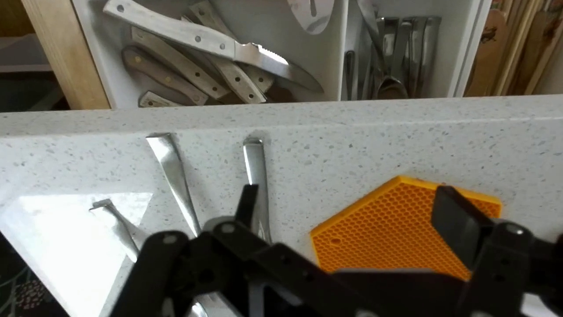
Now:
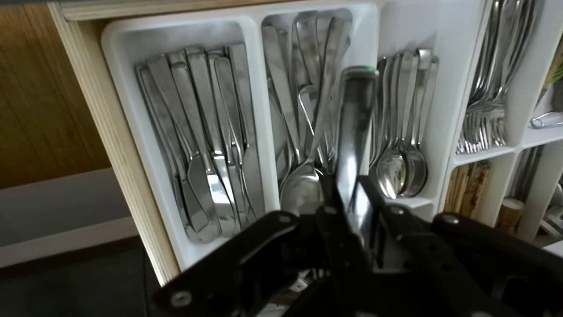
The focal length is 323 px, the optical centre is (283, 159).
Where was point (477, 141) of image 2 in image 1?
out of view
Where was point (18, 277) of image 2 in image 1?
[17, 83]
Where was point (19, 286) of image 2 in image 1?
[16, 91]
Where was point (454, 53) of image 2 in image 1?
out of view
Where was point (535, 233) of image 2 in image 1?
out of view
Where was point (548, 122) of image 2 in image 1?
out of view
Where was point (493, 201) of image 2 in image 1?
out of view
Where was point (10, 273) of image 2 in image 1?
[12, 79]
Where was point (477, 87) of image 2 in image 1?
out of view
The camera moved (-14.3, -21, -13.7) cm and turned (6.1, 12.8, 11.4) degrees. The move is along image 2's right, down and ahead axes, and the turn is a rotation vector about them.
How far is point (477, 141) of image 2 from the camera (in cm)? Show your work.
Match in image 1: out of view, so can't triangulate
Estimated depth ≈ 45.2 cm
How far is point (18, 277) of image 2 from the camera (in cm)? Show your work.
Match in image 1: (17, 83)
Lens distortion: small
With the camera's turn undone = (17, 83) rotated by (-6.1, -12.8, -11.4) degrees = (-139, 179)
Parallax in x = -139 - 18 = -157 px
Pixels from centre = -139 - 283 = -422 px
Depth = (focal length × move right - pixels from centre × move ahead) / parallax = (323 × (-14.3) - (-422) × (-13.7)) / (-157) = (-4618.9 - 5781.4) / (-157) = -10400.3 / (-157) = 66.2 cm
